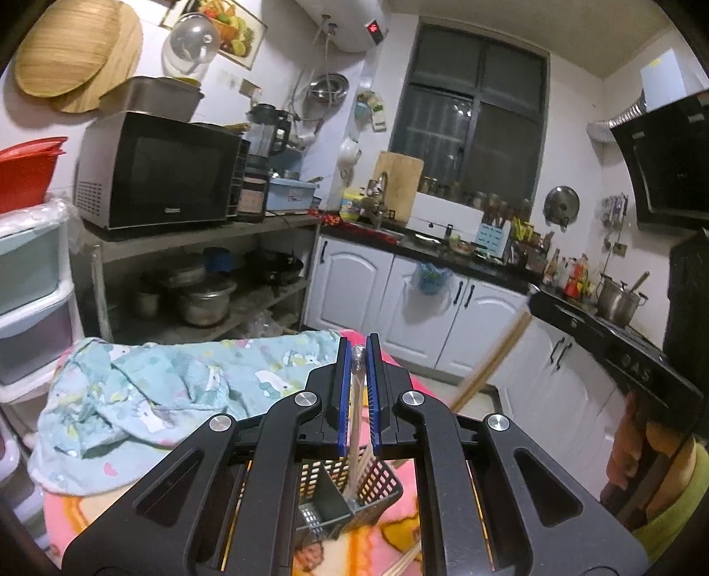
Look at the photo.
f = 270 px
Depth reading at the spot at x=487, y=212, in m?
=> 1.69
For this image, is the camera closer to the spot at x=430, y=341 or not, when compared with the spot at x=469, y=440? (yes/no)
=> No
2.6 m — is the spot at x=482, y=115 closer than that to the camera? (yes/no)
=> Yes
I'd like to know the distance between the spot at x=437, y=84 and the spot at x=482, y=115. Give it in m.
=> 0.43
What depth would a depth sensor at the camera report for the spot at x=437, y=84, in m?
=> 1.67
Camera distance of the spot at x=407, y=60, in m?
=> 1.55
